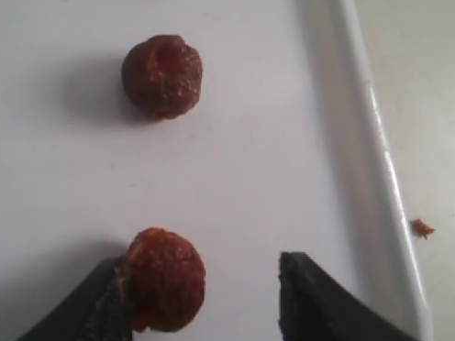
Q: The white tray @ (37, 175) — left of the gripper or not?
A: yes
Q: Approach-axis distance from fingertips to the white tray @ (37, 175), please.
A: 0.030 m
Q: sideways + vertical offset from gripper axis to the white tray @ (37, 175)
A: 0.052 m left, 0.020 m up
